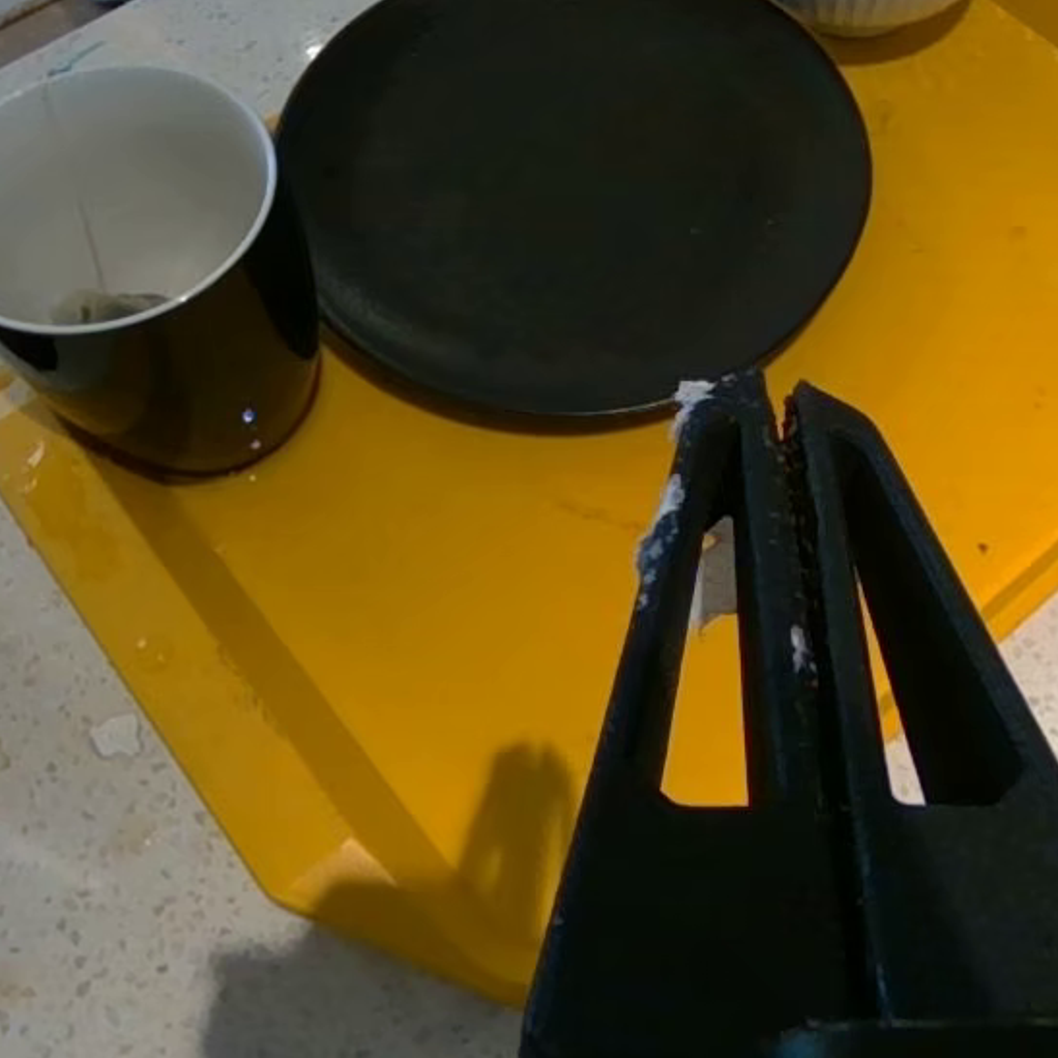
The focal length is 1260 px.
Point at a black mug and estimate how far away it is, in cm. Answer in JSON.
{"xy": [113, 242], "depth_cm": 37.4}
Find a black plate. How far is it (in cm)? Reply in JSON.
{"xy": [577, 175], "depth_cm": 43.7}
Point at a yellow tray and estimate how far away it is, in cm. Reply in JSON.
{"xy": [354, 606], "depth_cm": 37.0}
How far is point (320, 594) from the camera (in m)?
0.37
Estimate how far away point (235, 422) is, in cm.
35.9
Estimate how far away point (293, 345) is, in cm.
35.8
